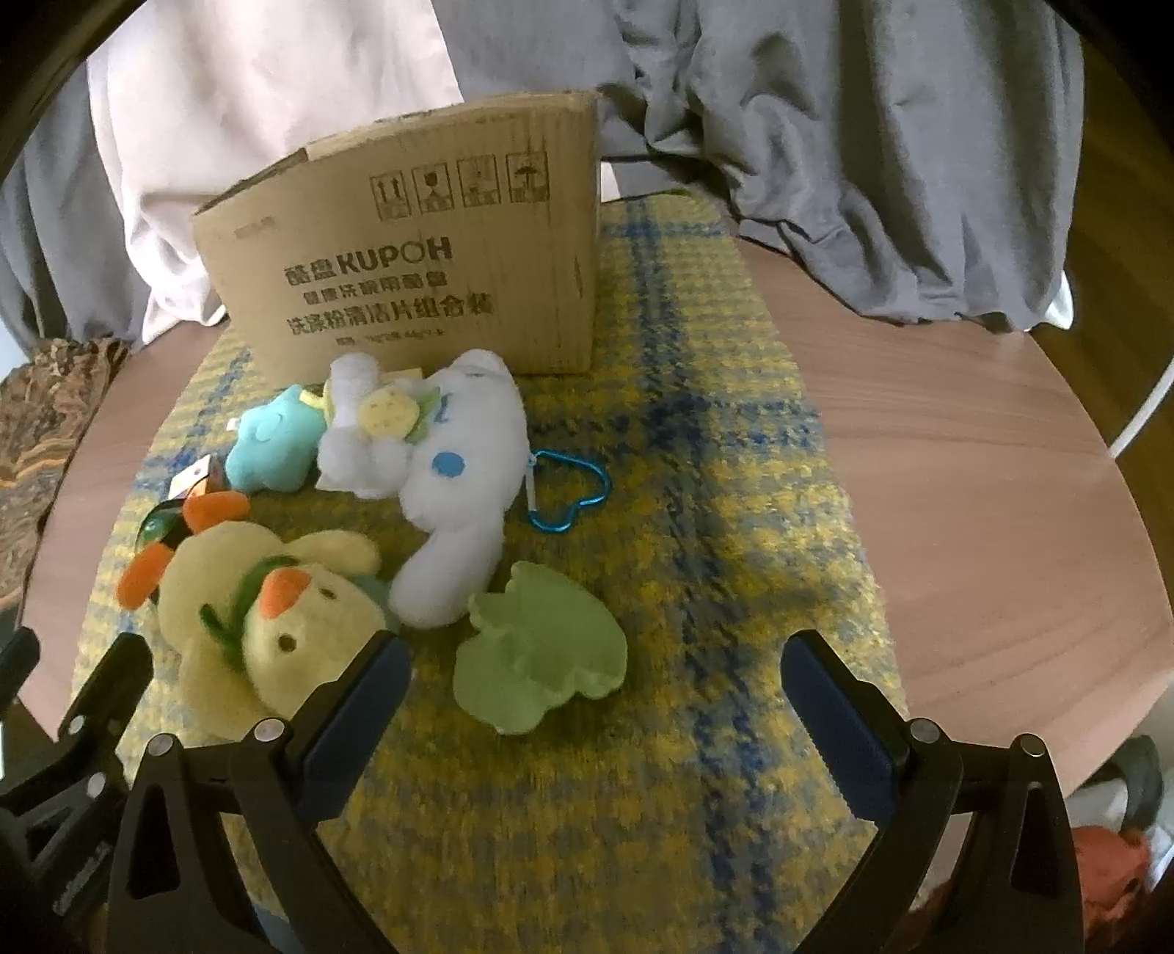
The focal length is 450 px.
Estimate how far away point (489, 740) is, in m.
0.15
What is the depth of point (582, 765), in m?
0.14
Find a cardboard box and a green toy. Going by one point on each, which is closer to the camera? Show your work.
Cardboard box: pixel (425, 236), depth ≈ 17.5 cm
Green toy: pixel (548, 641), depth ≈ 14.3 cm
Compare the depths: 14.3 < 17.5
Closer: green toy
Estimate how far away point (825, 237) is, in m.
0.33
